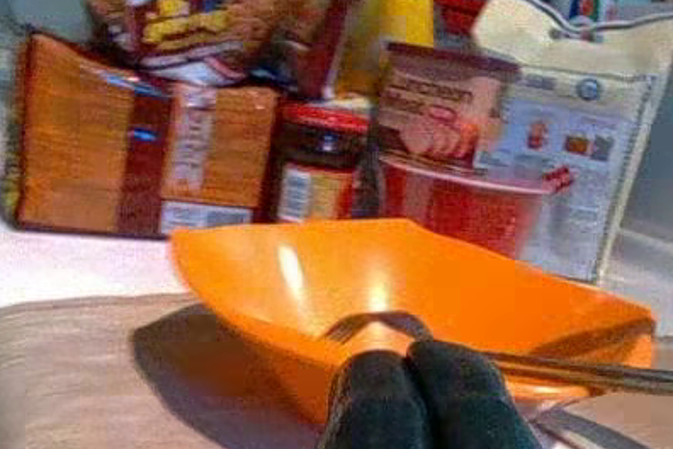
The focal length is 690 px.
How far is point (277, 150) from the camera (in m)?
0.486
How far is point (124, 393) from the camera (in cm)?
27.5
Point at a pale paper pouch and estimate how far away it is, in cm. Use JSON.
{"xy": [580, 109], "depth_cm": 53.2}
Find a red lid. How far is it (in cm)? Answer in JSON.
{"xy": [311, 114], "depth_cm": 46.7}
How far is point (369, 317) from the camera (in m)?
0.351
